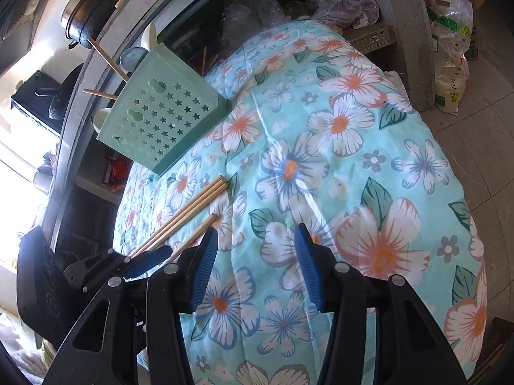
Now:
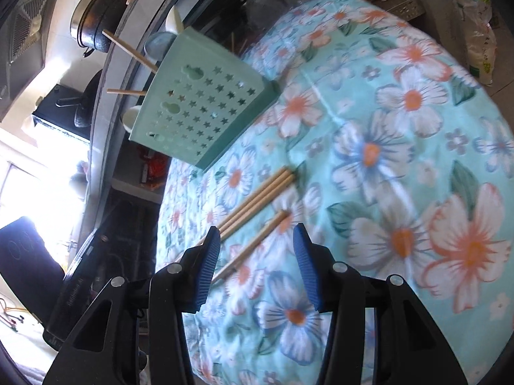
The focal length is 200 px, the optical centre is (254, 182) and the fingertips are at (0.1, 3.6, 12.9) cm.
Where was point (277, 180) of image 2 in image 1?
[213, 188]
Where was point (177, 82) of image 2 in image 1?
[143, 92]
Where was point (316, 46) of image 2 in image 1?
[269, 71]
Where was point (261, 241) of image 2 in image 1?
[196, 239]
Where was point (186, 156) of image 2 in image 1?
[144, 161]
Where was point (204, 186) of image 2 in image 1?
[158, 190]
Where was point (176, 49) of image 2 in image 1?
[146, 64]
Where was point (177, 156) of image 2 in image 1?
[137, 160]
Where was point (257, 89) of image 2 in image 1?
[211, 106]
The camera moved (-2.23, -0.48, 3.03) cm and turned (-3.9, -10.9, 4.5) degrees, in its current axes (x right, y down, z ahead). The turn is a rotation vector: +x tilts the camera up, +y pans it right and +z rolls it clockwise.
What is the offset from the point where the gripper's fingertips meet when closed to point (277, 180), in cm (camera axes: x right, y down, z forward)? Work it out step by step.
In image 1: (213, 188)
Lens distortion: small
With the camera's turn undone = (213, 188) rotated by (3.9, 10.9, -4.5) degrees = (252, 176)
Shift in x = 252 - 277 = -25 px
Pixels from centre = 252 - 254 = -2 px
Depth = (focal length * move right - pixels from centre * move ahead) / shift = (200 * (-2.23) - (-2) * 3.03) / (-25) = (-446 - (-6.06)) / (-25) = -439.94 / (-25) = 17.6 cm
Right of the camera = (x - centre x) * depth / focal length = (277 - 254) * 17.6 / 200 = 2.0 cm
Down from the camera = (y - centre y) * depth / focal length = (180 - 182) * 17.6 / 200 = -0.2 cm
From the fingertips = (right, down, depth) - fingertips = (2.0, -0.2, 17.6) - (0.1, 3.6, 12.9) = (1.9, -3.8, 4.7) cm
Would the fingertips close on that exact spot? no
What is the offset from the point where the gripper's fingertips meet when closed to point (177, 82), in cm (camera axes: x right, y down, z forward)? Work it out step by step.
In image 1: (143, 92)
Lens distortion: too large to triangulate
Depth: about 19.7 cm
Right of the camera: about -8.9 cm
Down from the camera: about -11.6 cm
From the fingertips = (right, down, depth) - fingertips = (-8.9, -11.6, 19.7) - (0.1, 3.6, 12.9) = (-9.0, -15.2, 6.8) cm
Would the fingertips close on that exact spot? no
